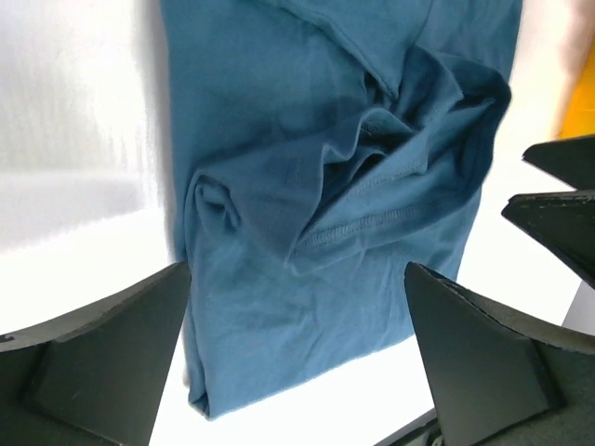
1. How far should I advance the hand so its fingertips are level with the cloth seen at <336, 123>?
8.5 centimeters
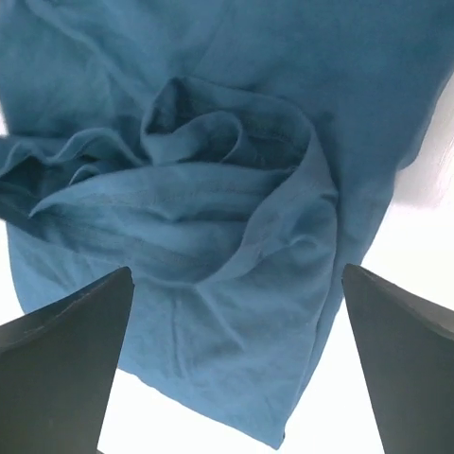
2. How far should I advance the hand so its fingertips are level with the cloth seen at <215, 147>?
7.2 centimeters
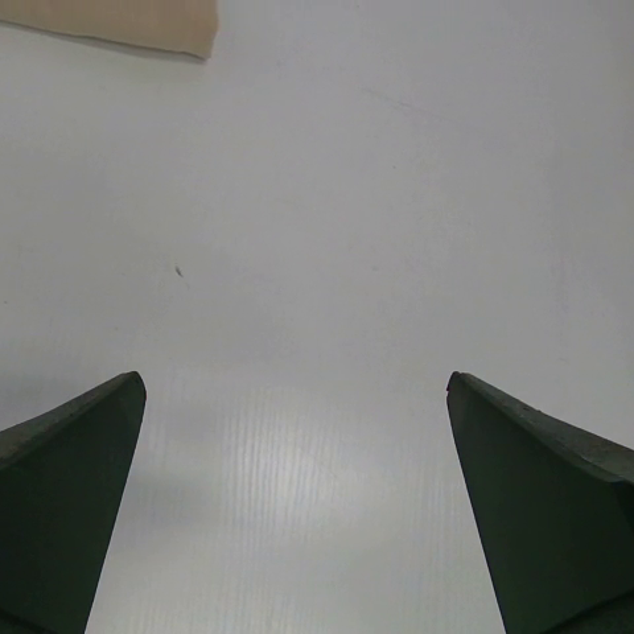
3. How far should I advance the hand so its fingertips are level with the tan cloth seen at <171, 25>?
27.4 centimeters
